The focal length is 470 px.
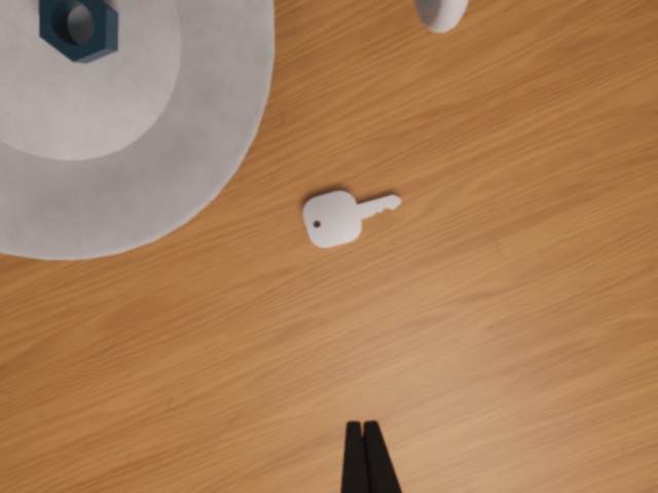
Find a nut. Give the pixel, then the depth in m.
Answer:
[63, 38], 0.192 m

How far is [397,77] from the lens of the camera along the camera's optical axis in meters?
0.217

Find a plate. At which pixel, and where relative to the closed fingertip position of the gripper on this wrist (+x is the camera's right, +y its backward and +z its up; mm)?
(125, 122), offset (-103, -57, 118)

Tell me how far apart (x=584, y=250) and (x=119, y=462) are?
288mm

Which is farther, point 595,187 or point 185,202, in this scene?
point 595,187

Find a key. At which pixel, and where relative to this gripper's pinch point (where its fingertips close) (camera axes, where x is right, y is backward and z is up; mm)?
(340, 216), offset (-5, -77, 77)

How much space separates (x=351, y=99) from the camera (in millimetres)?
219

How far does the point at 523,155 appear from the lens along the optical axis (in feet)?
0.759

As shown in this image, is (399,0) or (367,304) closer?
(399,0)

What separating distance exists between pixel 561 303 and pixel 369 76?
6.31 inches

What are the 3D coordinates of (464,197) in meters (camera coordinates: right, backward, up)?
(0.068, -0.237, 0.024)

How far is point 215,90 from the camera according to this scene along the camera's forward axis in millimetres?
203

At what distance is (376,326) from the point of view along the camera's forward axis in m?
0.257

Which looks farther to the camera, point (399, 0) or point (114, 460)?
point (114, 460)

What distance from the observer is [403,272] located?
24.8 cm

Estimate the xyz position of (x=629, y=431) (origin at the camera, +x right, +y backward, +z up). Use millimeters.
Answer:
(185, -290, -114)

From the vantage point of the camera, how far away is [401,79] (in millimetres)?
217

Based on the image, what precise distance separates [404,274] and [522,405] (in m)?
0.113

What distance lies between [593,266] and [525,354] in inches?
2.40

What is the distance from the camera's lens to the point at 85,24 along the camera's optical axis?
0.200 metres
